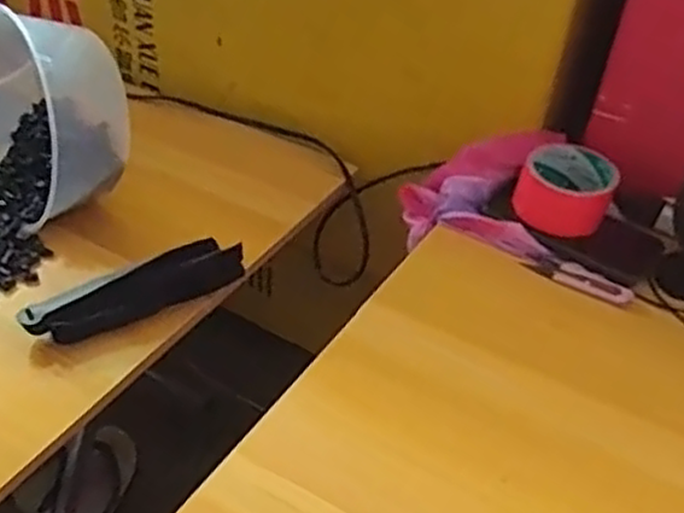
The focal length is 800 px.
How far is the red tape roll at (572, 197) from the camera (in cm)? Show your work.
Opposite edges: (514, 186), (618, 185)
True size ≈ 10.2 cm
Size in the image = √((618 − 514)² + (186 − 185)²) = 104 px
Depth = focal length × true size / size in the image = 800 × 10.2 / 104 = 78.5 cm
